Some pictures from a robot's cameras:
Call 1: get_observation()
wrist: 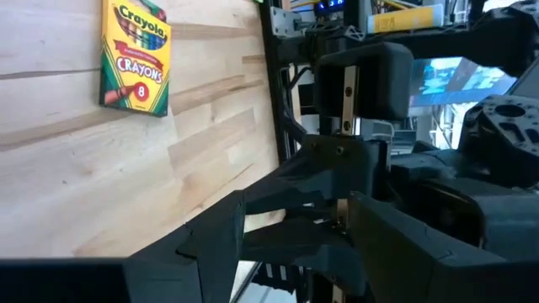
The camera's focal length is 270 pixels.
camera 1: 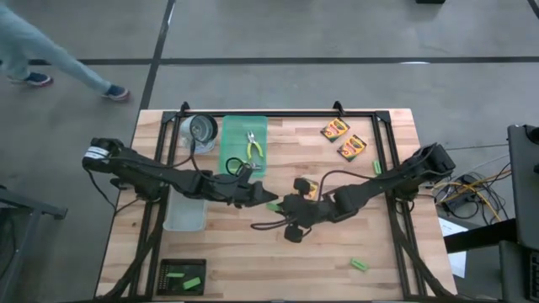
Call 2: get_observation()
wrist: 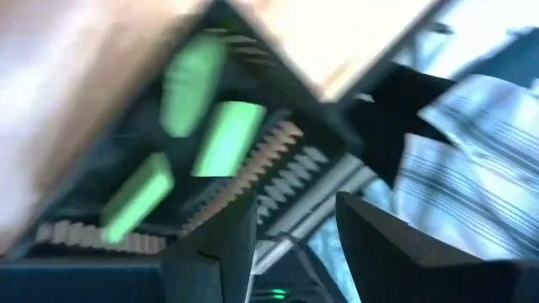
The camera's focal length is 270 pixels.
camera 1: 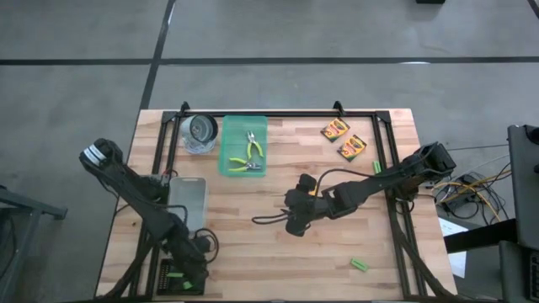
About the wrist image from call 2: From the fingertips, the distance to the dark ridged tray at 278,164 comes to 65 millimeters.
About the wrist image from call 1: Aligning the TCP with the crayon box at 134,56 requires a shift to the left.
